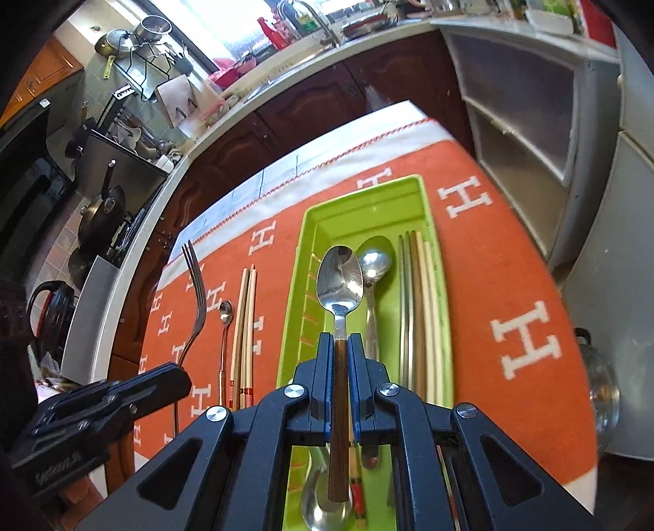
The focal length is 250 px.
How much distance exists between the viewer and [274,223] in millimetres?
378

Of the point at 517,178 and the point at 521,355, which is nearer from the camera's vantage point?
the point at 521,355

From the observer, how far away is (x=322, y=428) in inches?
2.45

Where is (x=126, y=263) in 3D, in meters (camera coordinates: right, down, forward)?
(-0.617, -0.039, 0.534)

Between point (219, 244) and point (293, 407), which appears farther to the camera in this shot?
point (219, 244)

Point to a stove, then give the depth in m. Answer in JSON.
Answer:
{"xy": [126, 235], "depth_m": 0.733}

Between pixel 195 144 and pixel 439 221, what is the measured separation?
1.253 m

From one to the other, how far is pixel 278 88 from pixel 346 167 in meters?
0.736

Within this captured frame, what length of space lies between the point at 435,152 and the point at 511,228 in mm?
158

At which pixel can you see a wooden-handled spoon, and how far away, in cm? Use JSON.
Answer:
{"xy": [340, 278], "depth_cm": 16.0}

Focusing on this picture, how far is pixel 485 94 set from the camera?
56.7 cm

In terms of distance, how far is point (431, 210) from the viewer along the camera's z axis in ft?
0.803

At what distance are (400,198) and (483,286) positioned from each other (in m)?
0.117

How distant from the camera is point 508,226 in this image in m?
0.193

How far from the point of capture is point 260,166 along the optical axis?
1.035m

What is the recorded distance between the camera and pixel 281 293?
29.4 centimetres

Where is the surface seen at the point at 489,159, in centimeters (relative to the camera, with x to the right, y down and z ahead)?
(66.1, -51.4, 86.4)

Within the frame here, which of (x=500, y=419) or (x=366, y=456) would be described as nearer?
(x=500, y=419)

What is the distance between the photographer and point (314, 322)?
227 millimetres
